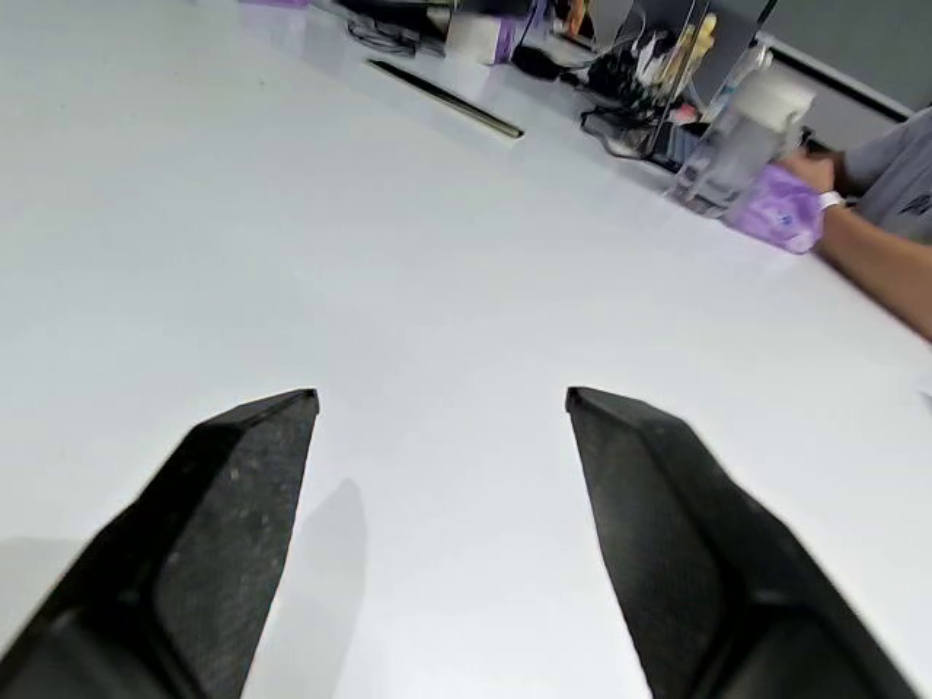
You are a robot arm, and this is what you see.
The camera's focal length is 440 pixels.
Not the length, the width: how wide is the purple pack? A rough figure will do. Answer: 9 cm.
